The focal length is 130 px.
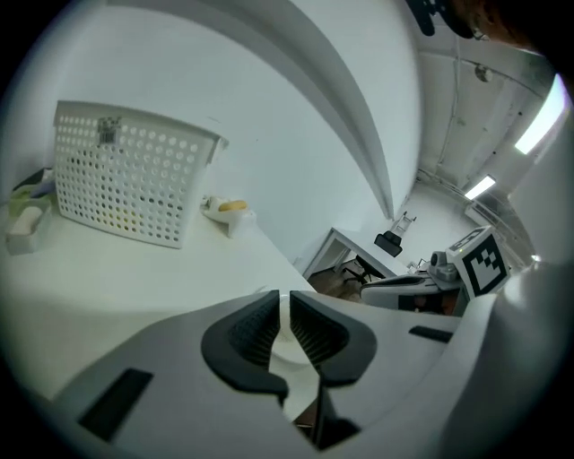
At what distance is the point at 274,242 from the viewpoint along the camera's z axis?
829 mm

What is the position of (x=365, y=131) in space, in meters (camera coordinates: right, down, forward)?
(0.507, -0.609, 0.680)

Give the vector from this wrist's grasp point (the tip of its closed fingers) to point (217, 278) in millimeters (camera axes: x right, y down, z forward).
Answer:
(-125, 36, 99)

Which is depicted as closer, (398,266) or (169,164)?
(169,164)

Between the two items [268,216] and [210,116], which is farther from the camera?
[268,216]

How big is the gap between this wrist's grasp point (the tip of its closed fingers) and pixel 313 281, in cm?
162.2

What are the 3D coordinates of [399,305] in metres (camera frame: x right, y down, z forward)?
(0.134, 0.093, 0.117)

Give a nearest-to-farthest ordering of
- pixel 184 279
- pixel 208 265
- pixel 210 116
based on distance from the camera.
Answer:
pixel 184 279 < pixel 208 265 < pixel 210 116

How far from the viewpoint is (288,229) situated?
84.7 cm

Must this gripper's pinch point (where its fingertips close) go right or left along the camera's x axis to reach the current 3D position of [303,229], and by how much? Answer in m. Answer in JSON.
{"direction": "right", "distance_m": 0.119}

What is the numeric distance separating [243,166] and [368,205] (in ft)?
5.42

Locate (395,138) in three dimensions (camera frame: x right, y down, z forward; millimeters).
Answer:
(936, -752, 834)

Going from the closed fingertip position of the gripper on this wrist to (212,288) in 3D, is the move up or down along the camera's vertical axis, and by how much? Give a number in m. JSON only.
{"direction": "down", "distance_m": 0.044}

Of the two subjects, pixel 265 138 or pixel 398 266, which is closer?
pixel 265 138

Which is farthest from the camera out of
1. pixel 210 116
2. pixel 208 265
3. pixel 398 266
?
pixel 398 266

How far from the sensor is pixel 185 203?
0.585 feet

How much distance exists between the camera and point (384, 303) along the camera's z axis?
0.13 metres

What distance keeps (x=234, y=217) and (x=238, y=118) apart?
1.140ft

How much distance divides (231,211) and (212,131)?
8.39 inches

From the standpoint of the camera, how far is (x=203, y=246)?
0.26 meters

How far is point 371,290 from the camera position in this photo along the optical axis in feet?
0.49

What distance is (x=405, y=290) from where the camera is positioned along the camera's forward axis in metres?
0.12

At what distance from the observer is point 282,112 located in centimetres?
44.1

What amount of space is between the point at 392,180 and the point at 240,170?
1.65m

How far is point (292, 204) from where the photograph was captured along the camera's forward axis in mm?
754

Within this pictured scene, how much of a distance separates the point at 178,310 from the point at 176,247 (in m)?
0.12

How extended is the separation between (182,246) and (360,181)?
1351 mm
